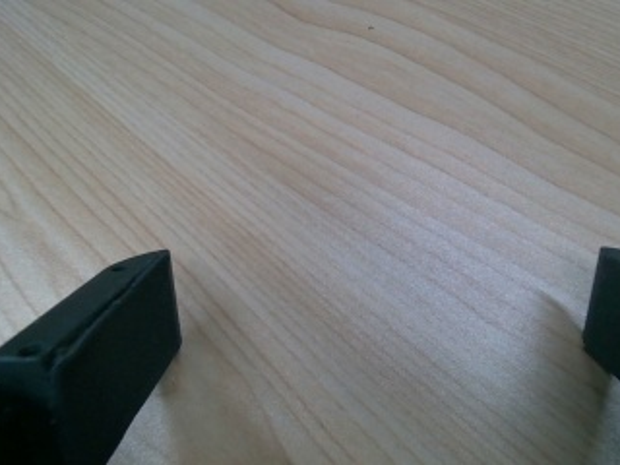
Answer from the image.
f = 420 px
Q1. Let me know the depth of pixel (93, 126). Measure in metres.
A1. 0.150 m.

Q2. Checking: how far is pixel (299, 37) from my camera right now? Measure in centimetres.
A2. 16.3 cm.

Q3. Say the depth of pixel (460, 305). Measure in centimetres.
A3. 11.6 cm.

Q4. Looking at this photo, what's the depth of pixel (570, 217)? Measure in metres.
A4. 0.125 m.

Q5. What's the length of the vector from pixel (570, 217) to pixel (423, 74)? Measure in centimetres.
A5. 7.1 cm.

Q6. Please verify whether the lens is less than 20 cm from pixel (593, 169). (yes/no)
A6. Yes.

